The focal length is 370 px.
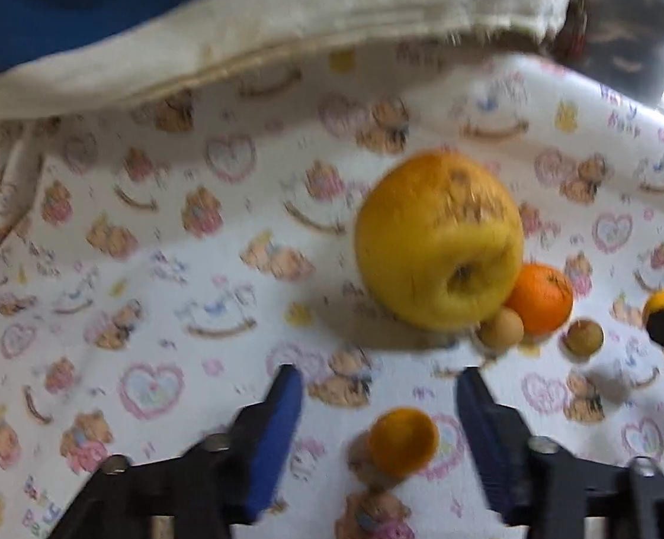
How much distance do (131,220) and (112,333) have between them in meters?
0.09

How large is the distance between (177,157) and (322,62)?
0.359ft

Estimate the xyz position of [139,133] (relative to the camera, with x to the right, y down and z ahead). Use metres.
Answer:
(-0.132, -0.091, 0.209)

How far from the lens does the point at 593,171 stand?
180mm

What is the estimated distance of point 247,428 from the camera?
0.270ft

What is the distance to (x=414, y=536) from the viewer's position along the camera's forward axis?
110mm

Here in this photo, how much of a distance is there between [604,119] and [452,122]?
0.10 meters

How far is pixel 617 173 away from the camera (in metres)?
0.17

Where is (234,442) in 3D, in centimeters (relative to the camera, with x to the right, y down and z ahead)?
(-2.4, 4.0, 7.6)

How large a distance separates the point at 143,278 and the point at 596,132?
296mm

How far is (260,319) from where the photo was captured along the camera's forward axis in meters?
0.20

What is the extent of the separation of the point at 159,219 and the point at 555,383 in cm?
27.1

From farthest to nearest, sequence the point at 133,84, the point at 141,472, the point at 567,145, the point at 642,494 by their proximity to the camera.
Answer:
the point at 567,145 > the point at 133,84 > the point at 141,472 > the point at 642,494

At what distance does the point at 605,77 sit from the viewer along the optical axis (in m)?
0.16

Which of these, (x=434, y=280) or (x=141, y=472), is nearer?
(x=141, y=472)

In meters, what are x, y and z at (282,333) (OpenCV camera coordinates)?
(-0.026, 0.033, 0.189)

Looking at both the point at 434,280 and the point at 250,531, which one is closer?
the point at 250,531

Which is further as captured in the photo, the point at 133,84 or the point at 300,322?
the point at 300,322

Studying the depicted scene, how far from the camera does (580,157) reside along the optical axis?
6.95 inches

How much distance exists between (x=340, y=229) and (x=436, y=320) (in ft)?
0.29

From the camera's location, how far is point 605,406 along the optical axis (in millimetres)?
150

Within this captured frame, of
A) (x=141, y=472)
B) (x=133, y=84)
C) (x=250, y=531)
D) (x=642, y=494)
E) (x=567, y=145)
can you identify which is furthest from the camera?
(x=567, y=145)

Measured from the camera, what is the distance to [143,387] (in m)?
0.16
